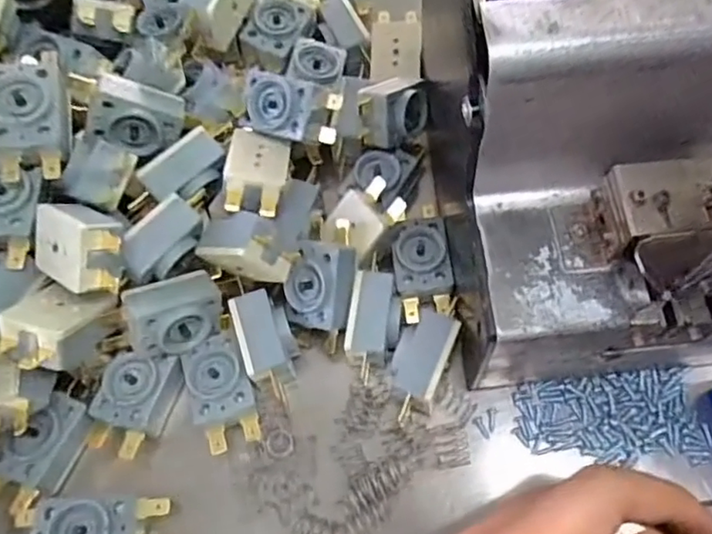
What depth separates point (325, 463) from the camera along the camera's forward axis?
0.845ft

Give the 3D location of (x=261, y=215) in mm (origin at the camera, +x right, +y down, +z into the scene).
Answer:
(-40, -22, 261)

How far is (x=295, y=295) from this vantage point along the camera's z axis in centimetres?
26.6

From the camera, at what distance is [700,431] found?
0.816ft

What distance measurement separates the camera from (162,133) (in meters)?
0.275

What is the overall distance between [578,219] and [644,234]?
3.0 centimetres

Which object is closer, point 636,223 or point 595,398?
point 636,223

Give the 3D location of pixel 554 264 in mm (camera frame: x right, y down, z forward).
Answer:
(68, -1, 203)

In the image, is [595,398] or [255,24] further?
[255,24]

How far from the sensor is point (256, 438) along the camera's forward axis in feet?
0.837

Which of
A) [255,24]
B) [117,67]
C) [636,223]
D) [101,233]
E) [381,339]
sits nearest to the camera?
[636,223]

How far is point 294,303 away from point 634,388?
153mm

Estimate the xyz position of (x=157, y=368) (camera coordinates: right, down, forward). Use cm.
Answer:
(-8.3, 4.3, 26.3)

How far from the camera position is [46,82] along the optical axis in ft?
0.820

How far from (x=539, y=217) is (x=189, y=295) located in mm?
145

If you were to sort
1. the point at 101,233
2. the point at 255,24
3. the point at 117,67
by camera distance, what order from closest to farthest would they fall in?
the point at 101,233 < the point at 117,67 < the point at 255,24

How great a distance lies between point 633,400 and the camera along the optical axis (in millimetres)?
255

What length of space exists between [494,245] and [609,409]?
104 mm

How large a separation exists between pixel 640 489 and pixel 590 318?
0.194 ft

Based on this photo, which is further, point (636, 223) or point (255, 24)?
point (255, 24)

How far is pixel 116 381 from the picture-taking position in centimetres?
25.9

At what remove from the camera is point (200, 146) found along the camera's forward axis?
27.2 cm

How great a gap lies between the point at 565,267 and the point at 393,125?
0.396ft
